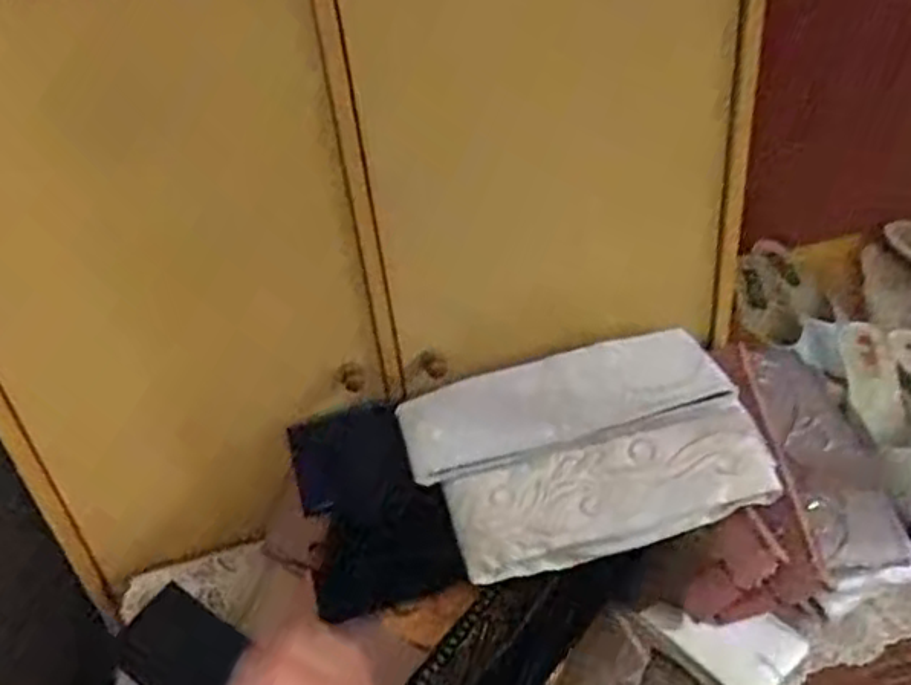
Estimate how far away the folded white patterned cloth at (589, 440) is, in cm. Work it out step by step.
Edges: (413, 479), (737, 389)
Physical size ≈ 28.9 cm
Size in pixels = sqrt((737 - 413)^2 + (479 - 389)^2) = 336 px
Focal length ≈ 890 px
Distance = focal length * physical size / size in pixels = 890 * 28.9 / 336 = 76.6 cm
